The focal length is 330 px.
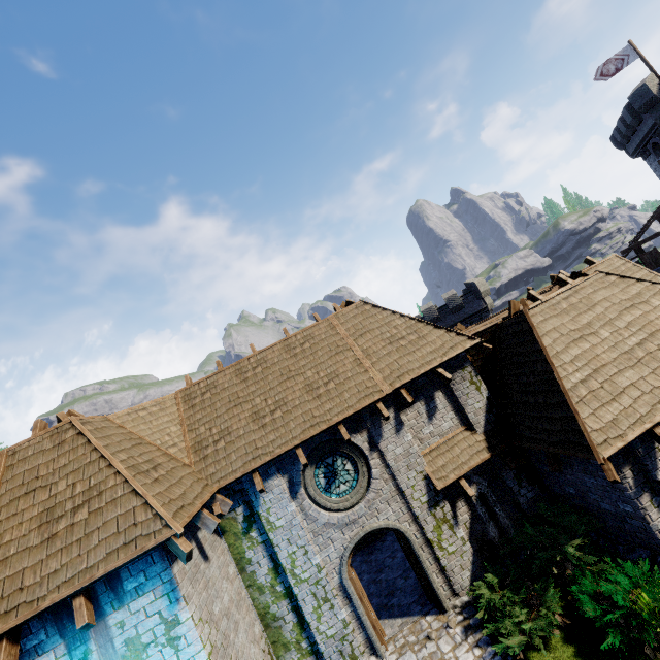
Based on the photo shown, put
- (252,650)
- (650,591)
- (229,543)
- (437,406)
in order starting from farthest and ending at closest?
(437,406) → (229,543) → (252,650) → (650,591)

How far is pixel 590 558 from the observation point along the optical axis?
7438 mm

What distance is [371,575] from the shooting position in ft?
40.0

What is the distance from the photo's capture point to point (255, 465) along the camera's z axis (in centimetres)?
893

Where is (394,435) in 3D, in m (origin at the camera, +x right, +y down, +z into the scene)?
(1.92, 3.14, 9.81)

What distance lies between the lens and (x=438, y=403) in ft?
34.0

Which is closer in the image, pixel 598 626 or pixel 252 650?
pixel 598 626

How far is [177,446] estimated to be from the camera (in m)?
9.60

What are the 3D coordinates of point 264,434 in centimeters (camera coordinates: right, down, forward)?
(-189, 303, 954)

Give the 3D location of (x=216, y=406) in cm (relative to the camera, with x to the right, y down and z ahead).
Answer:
(-360, 243, 1043)

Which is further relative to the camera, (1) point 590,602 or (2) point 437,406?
(2) point 437,406

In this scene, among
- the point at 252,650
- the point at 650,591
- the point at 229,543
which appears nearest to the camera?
the point at 650,591

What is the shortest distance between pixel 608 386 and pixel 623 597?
4284mm

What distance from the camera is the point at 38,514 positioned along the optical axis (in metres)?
6.54

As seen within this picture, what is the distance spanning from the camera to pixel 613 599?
7.38 meters

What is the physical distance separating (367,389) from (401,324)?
278 cm

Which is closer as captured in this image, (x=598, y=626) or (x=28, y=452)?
(x=598, y=626)

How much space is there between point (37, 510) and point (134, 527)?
2.28 m

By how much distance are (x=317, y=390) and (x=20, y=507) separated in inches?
278

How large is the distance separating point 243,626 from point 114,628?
3.08 m

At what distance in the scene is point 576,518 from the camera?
8.33 m

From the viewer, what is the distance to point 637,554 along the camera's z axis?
7699 millimetres

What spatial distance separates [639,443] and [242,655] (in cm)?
986
